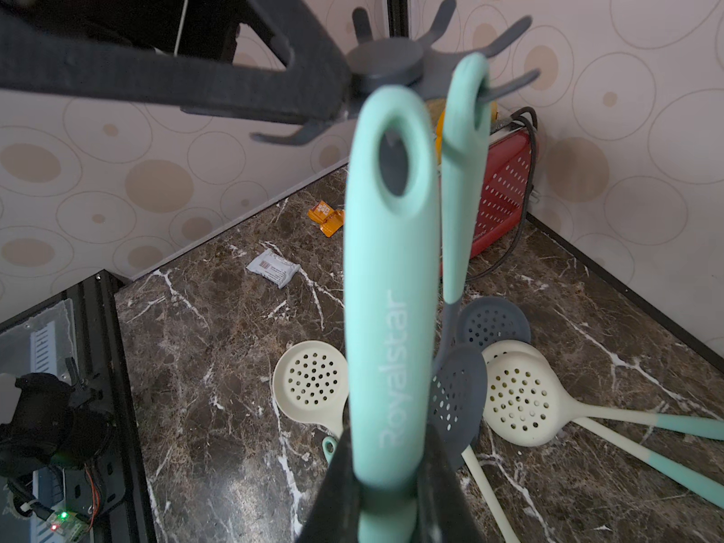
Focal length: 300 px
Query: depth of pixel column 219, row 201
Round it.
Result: Around 27 in
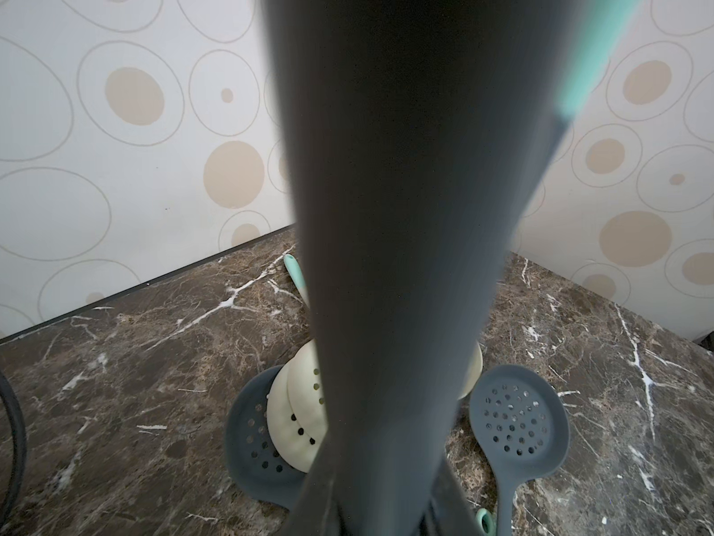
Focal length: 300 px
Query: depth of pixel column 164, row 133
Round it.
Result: Around 16 in
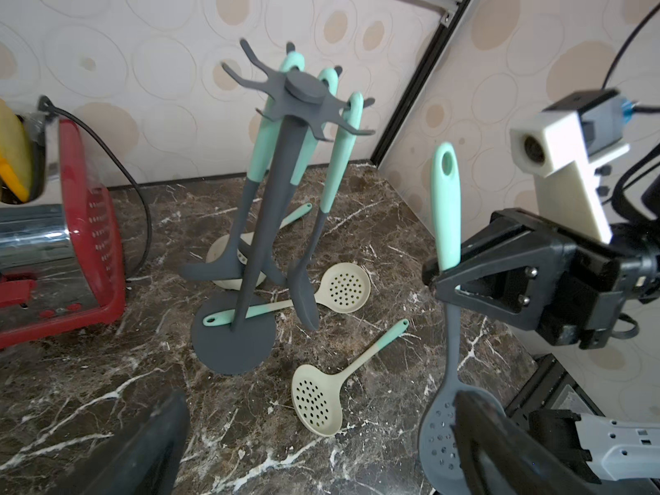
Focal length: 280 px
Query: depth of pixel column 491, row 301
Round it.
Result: Around 8 in
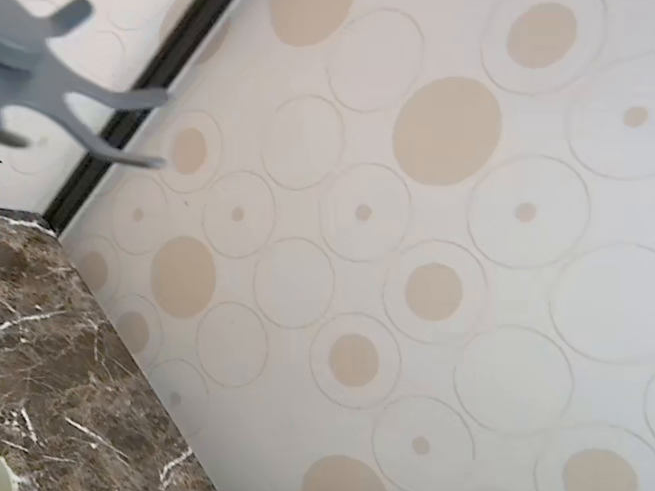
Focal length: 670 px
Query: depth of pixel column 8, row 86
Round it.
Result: Around 5 in
